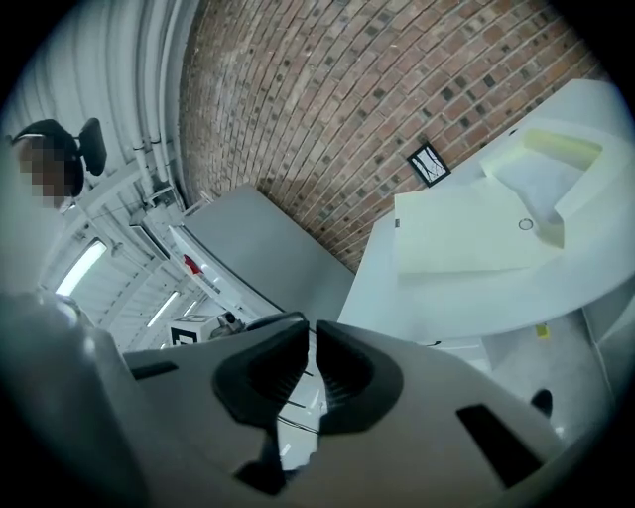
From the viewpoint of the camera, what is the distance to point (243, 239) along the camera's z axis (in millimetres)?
749

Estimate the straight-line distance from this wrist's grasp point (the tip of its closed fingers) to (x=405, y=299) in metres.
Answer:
0.303

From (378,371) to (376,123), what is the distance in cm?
73.3

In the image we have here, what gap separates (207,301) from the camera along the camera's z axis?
13.394ft

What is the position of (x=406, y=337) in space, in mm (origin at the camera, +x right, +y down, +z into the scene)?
(177, 172, 243)

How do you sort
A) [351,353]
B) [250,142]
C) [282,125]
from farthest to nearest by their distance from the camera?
[250,142] → [282,125] → [351,353]

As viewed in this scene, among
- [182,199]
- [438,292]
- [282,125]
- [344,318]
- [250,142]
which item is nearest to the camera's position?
[438,292]

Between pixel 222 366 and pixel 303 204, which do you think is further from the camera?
pixel 303 204

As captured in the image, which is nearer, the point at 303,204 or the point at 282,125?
the point at 282,125

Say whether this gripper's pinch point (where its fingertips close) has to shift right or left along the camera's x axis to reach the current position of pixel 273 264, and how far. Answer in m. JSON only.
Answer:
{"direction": "left", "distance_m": 0.221}

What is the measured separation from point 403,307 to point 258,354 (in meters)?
0.340

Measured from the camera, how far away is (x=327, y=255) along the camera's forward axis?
100.7 centimetres

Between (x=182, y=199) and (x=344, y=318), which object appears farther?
(x=182, y=199)

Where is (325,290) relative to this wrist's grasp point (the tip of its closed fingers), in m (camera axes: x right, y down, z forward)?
(0.068, 0.190, 0.785)

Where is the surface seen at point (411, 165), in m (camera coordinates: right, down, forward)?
(0.393, -0.351, 0.509)

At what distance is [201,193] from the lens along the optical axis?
1229 millimetres

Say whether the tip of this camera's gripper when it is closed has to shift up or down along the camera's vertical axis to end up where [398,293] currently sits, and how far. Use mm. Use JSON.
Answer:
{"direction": "down", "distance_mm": 55}

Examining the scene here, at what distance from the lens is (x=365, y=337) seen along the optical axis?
7.3 cm

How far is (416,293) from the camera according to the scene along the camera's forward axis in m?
0.294

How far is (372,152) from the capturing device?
562 mm

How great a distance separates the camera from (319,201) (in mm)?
868

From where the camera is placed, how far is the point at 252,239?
778mm

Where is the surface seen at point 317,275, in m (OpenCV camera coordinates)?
(0.007, 0.153, 0.901)

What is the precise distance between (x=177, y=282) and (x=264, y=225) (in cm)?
444.0

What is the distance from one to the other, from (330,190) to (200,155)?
1.240 m

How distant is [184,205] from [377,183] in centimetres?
242.4

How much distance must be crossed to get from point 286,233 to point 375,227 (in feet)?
1.697
